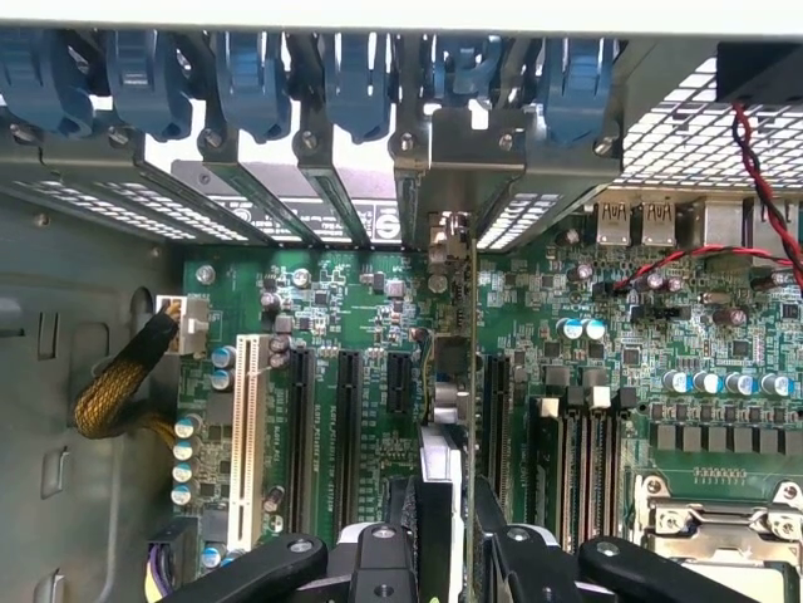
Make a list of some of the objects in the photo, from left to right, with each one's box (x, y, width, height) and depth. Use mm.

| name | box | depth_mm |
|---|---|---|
| blue plastic clip | [0, 28, 94, 110] | 91 |
| blue plastic clip | [105, 30, 87, 111] | 90 |
| silver capacitor | [173, 413, 30, 25] | 205 |
| green motherboard | [177, 245, 626, 304] | 210 |
| blue plastic clip | [216, 33, 75, 110] | 88 |
| white PCI slot | [227, 334, 43, 217] | 198 |
| black PCIe slot | [286, 349, 29, 184] | 208 |
| blue plastic clip | [322, 34, 68, 110] | 90 |
| black PCIe slot | [334, 350, 29, 189] | 208 |
| black memory slot | [386, 352, 27, 61] | 205 |
| blue plastic clip | [433, 35, 69, 72] | 93 |
| black PCIe slot | [482, 356, 29, 143] | 204 |
| blue plastic clip | [538, 39, 76, 105] | 87 |
| silver capacitor | [556, 318, 27, 22] | 202 |
| silver capacitor | [632, 273, 33, 20] | 199 |
| silver capacitor | [662, 371, 27, 22] | 200 |
| silver capacitor | [693, 372, 28, 22] | 199 |
| silver capacitor | [725, 373, 29, 23] | 199 |
| red black wire | [731, 103, 72, 191] | 97 |
| silver capacitor | [760, 373, 33, 24] | 200 |

